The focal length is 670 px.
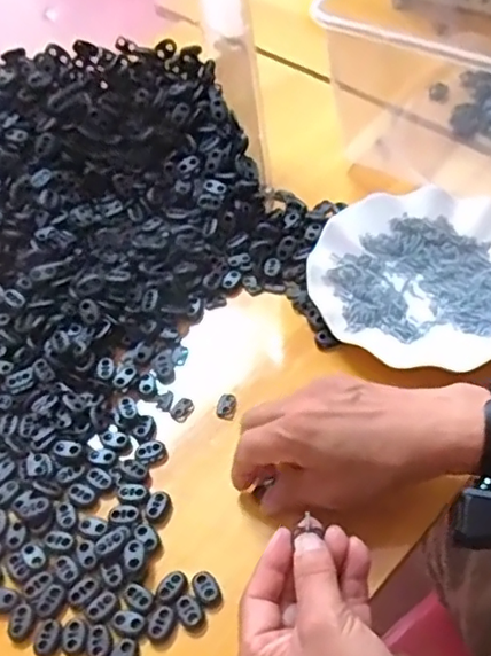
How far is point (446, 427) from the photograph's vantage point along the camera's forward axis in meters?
0.37

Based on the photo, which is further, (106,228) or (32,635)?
(106,228)

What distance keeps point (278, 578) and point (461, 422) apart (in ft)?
0.44

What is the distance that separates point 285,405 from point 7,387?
225 mm

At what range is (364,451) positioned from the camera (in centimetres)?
36.7

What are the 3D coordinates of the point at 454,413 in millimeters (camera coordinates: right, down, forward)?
(120, 49, 373)

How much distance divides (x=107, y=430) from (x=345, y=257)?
9.15 inches

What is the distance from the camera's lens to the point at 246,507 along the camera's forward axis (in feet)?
1.41

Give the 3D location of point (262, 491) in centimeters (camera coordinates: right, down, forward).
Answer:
(1.1, 10.8, 43.2)

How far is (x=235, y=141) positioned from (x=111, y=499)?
324 mm

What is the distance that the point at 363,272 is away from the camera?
1.770ft

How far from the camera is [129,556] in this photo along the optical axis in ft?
1.32

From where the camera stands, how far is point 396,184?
60.3cm

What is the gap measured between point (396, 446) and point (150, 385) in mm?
200

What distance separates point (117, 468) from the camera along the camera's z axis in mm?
452

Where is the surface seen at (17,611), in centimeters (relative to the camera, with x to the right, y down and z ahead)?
(-13.8, 17.2, 39.5)

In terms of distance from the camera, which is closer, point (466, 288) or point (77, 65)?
point (466, 288)

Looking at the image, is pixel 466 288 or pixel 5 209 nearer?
pixel 466 288

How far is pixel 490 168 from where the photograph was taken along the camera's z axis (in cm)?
63.2

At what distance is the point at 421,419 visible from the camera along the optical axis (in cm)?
37.3

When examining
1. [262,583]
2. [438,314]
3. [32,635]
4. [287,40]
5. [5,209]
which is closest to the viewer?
[262,583]

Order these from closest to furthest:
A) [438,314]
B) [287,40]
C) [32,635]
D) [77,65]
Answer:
[32,635] → [438,314] → [77,65] → [287,40]

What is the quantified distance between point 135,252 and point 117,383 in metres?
0.12
